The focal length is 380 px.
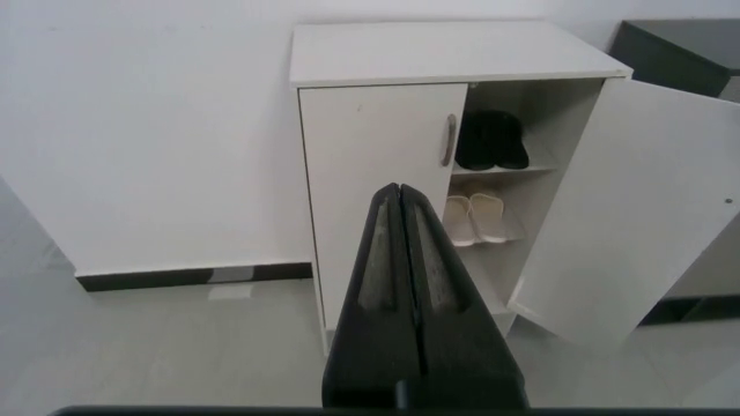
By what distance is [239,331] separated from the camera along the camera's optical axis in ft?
3.293

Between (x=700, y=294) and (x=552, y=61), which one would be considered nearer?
(x=552, y=61)

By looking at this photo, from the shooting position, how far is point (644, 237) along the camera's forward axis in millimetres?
660

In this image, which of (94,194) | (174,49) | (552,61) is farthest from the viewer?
(94,194)

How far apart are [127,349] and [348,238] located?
2.328 feet

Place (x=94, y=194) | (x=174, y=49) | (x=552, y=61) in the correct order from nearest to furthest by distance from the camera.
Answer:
(x=552, y=61)
(x=174, y=49)
(x=94, y=194)

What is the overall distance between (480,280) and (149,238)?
0.868 m

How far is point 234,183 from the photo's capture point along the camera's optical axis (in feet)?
2.916

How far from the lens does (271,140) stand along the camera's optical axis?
32.44 inches

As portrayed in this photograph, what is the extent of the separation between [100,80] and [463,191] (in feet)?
2.584

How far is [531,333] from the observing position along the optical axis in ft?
3.334

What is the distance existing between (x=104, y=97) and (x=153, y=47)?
6.02 inches

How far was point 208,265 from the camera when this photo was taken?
1.066m

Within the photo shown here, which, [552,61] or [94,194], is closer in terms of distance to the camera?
[552,61]

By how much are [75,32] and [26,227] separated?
93.3cm

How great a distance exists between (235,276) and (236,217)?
0.234 metres

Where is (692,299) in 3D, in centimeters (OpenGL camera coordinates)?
(83.8, -22.4, -96.9)

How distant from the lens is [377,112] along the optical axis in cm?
52.9

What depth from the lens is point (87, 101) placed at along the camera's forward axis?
28.58 inches

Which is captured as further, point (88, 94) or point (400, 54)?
point (88, 94)

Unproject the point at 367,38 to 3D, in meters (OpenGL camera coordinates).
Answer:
(-0.005, 0.291, -0.621)

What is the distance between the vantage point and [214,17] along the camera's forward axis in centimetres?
65.6

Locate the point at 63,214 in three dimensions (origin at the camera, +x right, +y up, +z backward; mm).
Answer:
(-743, 0, -897)
